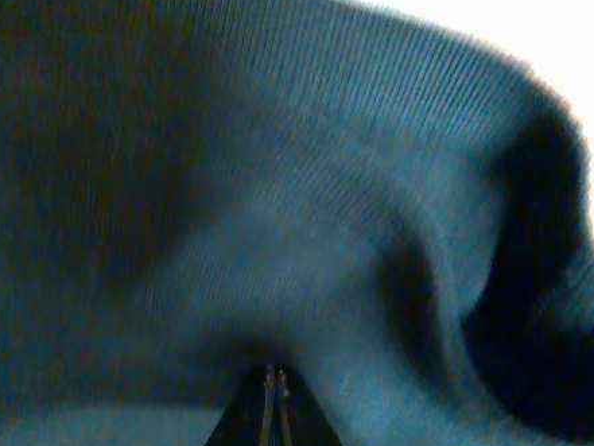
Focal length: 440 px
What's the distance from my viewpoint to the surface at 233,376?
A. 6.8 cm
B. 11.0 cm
B. 11.0 cm
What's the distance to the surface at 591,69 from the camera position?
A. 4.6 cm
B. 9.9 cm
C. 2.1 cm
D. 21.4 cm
B. 9.9 cm
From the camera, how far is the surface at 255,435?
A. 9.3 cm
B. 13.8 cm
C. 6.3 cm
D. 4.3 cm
C. 6.3 cm
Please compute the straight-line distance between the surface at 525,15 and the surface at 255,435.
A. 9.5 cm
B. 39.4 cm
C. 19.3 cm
A. 9.5 cm
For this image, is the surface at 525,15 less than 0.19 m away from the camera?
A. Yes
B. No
A. Yes
